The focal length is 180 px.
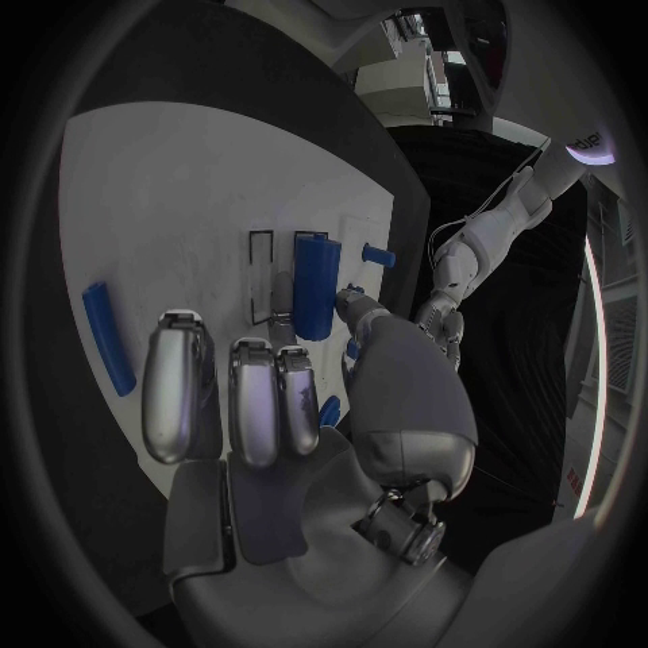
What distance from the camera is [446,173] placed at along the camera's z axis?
3.300ft

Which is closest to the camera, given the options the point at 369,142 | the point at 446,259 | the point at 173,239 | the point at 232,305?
the point at 173,239

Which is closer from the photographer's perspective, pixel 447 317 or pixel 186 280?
pixel 186 280

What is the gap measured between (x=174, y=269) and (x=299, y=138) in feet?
0.41

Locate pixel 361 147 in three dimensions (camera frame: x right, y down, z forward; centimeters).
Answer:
(5.2, -17.6, 18.4)

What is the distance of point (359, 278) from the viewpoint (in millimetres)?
250

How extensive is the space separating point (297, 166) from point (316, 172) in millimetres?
23

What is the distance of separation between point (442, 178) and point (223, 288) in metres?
1.57

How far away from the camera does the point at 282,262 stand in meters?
0.13

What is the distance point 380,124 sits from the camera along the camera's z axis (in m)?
0.20

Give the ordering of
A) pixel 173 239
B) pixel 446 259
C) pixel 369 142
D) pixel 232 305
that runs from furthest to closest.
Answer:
pixel 446 259
pixel 369 142
pixel 232 305
pixel 173 239

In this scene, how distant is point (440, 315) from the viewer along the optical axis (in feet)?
1.08

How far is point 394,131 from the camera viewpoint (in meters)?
1.09

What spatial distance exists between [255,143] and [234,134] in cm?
1.7

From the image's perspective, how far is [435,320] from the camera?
332mm

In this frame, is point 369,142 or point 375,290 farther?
point 375,290

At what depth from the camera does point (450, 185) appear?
1.01 m

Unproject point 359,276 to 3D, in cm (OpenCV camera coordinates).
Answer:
(5.7, -5.3, 24.8)

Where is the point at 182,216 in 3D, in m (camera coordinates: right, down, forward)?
(-0.079, -0.050, 0.080)

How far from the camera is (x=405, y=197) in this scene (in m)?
0.34

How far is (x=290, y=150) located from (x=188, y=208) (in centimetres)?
8.8

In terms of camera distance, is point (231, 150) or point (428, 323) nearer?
point (231, 150)
